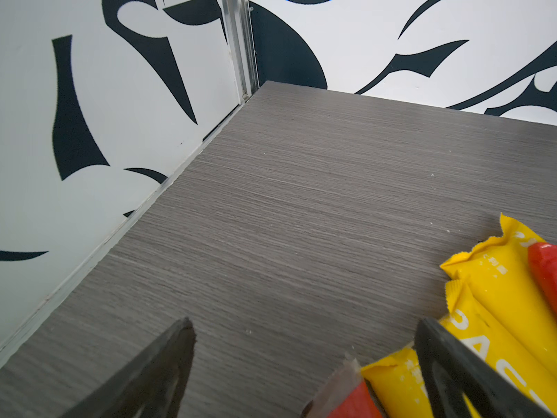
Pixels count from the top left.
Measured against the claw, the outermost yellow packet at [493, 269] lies right.
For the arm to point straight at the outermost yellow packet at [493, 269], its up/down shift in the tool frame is 31 millimetres down.
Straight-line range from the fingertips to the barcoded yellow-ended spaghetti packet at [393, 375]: 76 millimetres.
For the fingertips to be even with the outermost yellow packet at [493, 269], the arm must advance 68 millimetres.
